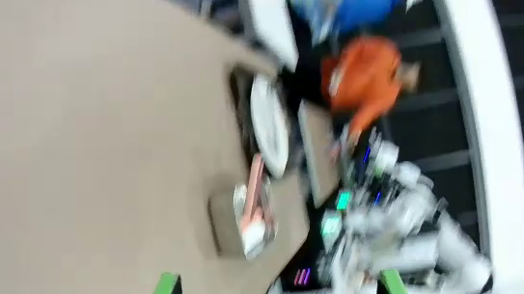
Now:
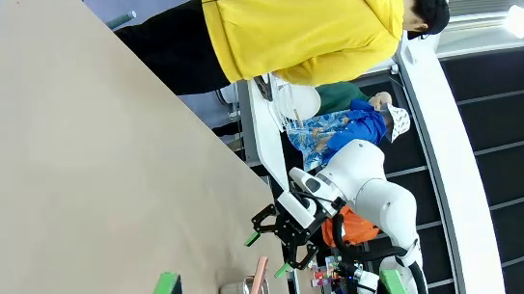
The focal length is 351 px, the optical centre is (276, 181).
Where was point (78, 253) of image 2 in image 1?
[9, 218]
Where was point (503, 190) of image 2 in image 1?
[523, 69]
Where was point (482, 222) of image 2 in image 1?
[502, 100]
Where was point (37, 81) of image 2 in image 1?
out of view
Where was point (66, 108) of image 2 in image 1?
out of view
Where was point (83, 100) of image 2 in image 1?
out of view
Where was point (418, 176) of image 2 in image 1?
[434, 49]
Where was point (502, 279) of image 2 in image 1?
[521, 161]
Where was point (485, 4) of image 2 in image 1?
out of view
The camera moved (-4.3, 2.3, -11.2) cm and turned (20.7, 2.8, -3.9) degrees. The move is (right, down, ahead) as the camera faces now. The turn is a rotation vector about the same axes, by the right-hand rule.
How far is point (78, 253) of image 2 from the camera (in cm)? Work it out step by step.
Same point in image 1: (9, 218)
Lens distortion: too large to triangulate
Estimated depth: about 31.7 cm
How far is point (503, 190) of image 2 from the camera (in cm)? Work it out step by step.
Same point in image 1: (523, 69)
Lens distortion: too large to triangulate
Estimated depth: about 339.0 cm
